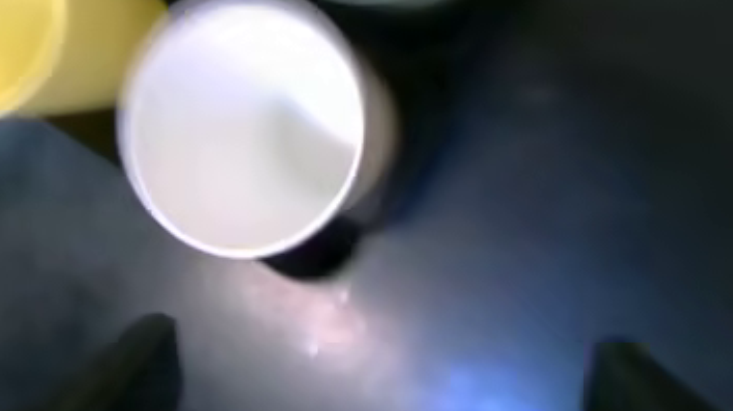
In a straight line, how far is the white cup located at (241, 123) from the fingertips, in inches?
That's about 5.5 in.
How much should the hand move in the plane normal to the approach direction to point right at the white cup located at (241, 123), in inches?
It's 1.9 in to the left and 1.2 in down.
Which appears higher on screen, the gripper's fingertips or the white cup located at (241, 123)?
The white cup located at (241, 123) is higher in the picture.
